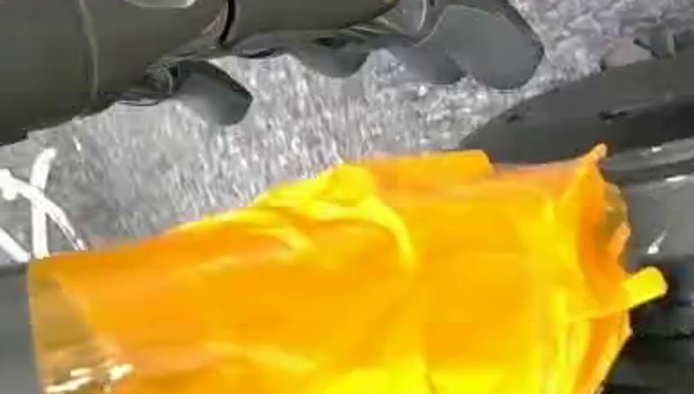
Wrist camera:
Verify: the spot at (108, 148) has smaller depth from the camera than the spot at (687, 299). -> No.
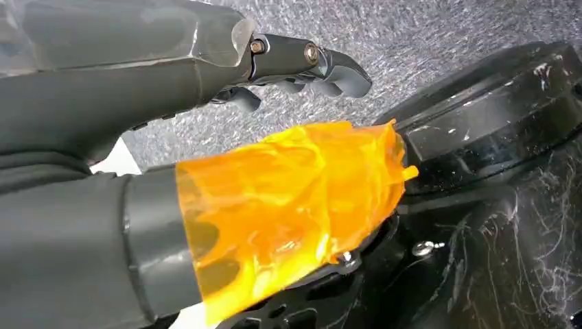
Verify: the spot at (225, 133) has smaller depth from the camera than the spot at (506, 103). -> No.
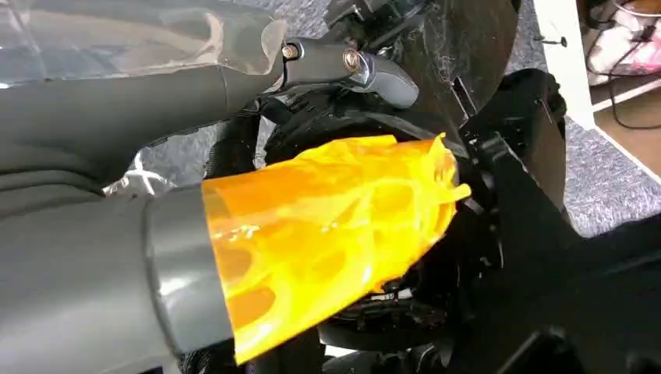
Verify: the spot at (577, 64) has smaller depth from the camera than the spot at (493, 75). -> No.
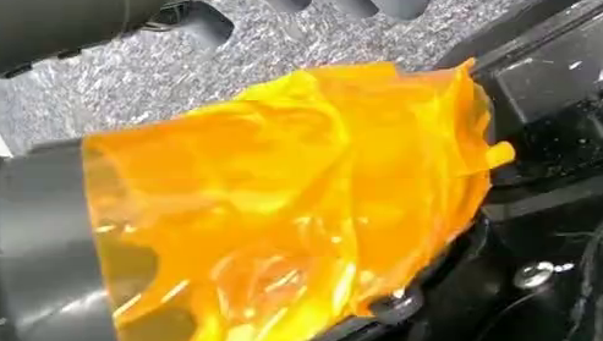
Verify: the spot at (259, 55) has smaller depth from the camera than the spot at (473, 275). -> No.
